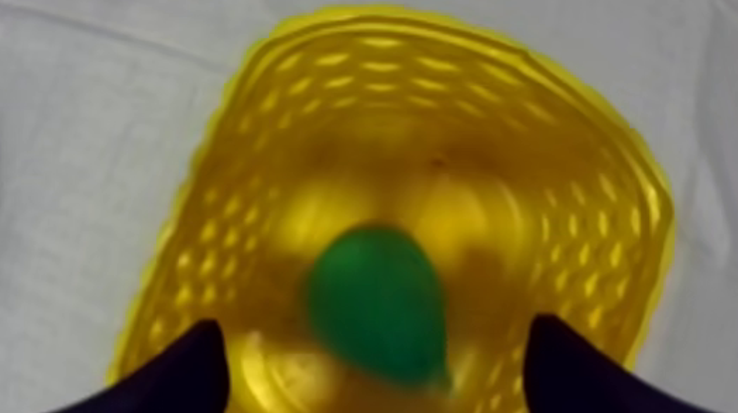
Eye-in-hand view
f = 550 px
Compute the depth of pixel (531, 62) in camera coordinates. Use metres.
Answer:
0.185 metres
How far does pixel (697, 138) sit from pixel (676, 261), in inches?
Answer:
3.0 inches
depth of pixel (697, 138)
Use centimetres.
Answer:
28.9 centimetres
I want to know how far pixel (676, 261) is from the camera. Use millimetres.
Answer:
281 millimetres
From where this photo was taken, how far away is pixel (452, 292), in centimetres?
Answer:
27.3 centimetres
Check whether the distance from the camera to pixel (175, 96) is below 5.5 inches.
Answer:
No
